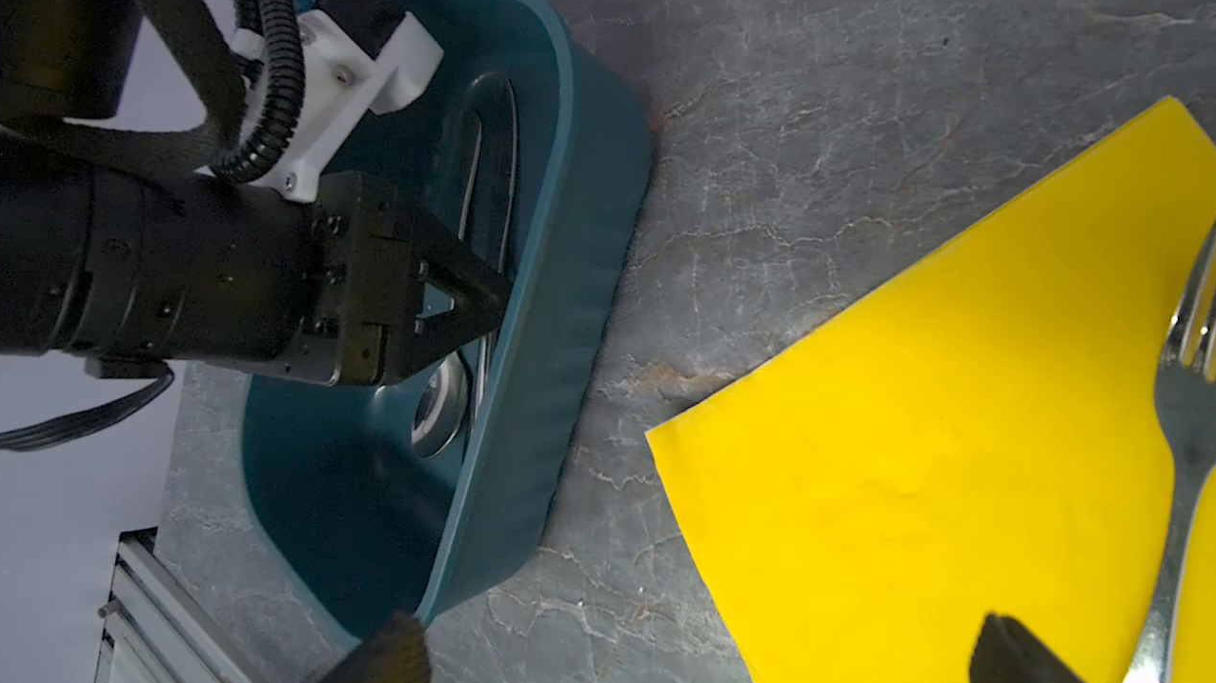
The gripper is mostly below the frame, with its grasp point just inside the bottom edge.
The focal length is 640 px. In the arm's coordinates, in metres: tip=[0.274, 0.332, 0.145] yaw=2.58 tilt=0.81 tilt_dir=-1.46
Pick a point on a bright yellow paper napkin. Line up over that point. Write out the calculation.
Bright yellow paper napkin: at (926, 476)
Where the gripper would land: (916, 505)
Error right in the picture: about 0.003 m
Error up in the picture: about 0.008 m
Picture right, in the arm's axes = (cos(yaw), sin(yaw)) = (cos(2.58), sin(2.58)) = (-0.846, 0.533)
Picture up, in the arm's axes = (-sin(yaw), cos(yaw)) = (-0.533, -0.846)
Move = error right * picture right + error up * picture up = 0.003 * (-0.846, 0.533) + 0.008 * (-0.533, -0.846) = (-0.007, -0.005) m
Target = tip + move = (0.274, 0.332) + (-0.007, -0.005) = (0.267, 0.327) m
Distance to move = sqrt((-0.007)^2 + (-0.005)^2) = 0.009 m
Lined up before the move (within 0.02 m)? 0.009 < 0.02, so yes
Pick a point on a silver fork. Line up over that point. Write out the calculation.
Silver fork: at (1212, 376)
Where the gripper would land: (916, 505)
Error right in the picture: about 0.076 m
Error up in the picture: about 0.036 m
Picture right, in the arm's axes = (cos(yaw), sin(yaw)) = (cos(2.58), sin(2.58)) = (-0.846, 0.533)
Picture up, in the arm's axes = (-sin(yaw), cos(yaw)) = (-0.533, -0.846)
Move = error right * picture right + error up * picture up = 0.076 * (-0.846, 0.533) + 0.036 * (-0.533, -0.846) = (-0.083, 0.010) m
Target = tip + move = (0.274, 0.332) + (-0.083, 0.010) = (0.191, 0.342) m
Distance to move = sqrt((-0.083)^2 + 0.010^2) = 0.084 m
Lined up before the move (within 0.02 m)? 0.084 >= 0.02, so no
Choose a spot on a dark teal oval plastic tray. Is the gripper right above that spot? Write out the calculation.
Dark teal oval plastic tray: at (393, 532)
Where the gripper would land: (916, 505)
Error right in the picture: about -0.245 m
Error up in the picture: about -0.033 m
Picture right, in the arm's axes = (cos(yaw), sin(yaw)) = (cos(2.58), sin(2.58)) = (-0.846, 0.533)
Picture up, in the arm's axes = (-sin(yaw), cos(yaw)) = (-0.533, -0.846)
Move = error right * picture right + error up * picture up = -0.245 * (-0.846, 0.533) + (-0.033) * (-0.533, -0.846) = (0.225, -0.103) m
Target = tip + move = (0.274, 0.332) + (0.225, -0.103) = (0.499, 0.229) m
Distance to move = sqrt(0.225^2 + (-0.103)^2) = 0.247 m
Lined up (within 0.02 m)? 0.247 >= 0.02, so no
